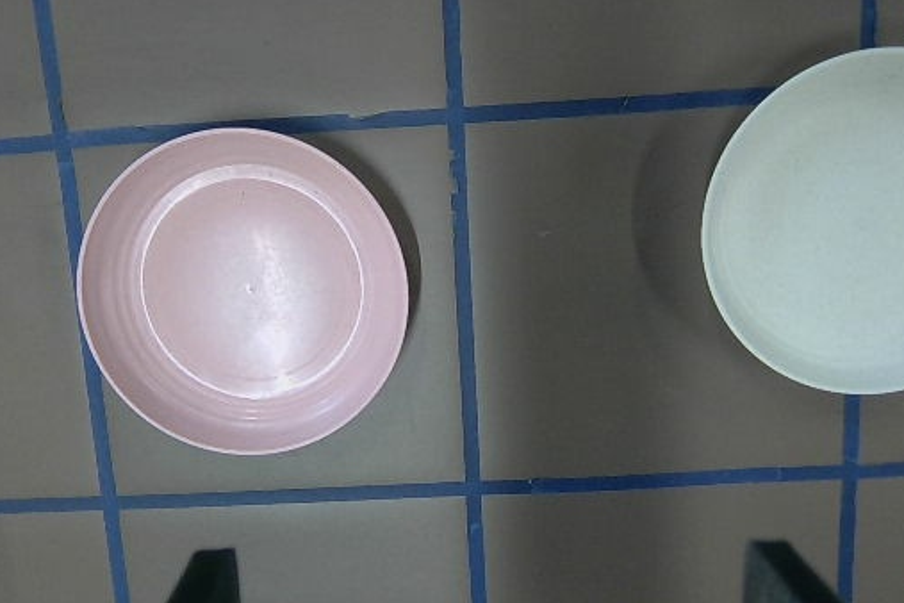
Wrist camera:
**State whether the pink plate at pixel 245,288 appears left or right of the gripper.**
left

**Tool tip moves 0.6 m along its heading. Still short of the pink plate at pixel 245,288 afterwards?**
No.

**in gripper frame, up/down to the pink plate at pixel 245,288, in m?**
0.002 up

